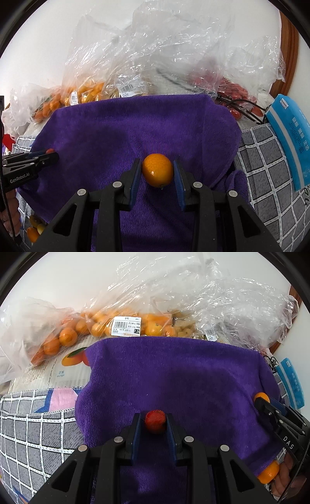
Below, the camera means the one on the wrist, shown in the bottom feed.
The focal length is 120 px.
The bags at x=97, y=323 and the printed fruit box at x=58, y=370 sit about 0.112 m from each other.
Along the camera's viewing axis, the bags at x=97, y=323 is 0.188 m out.
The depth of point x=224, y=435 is 0.124 m.
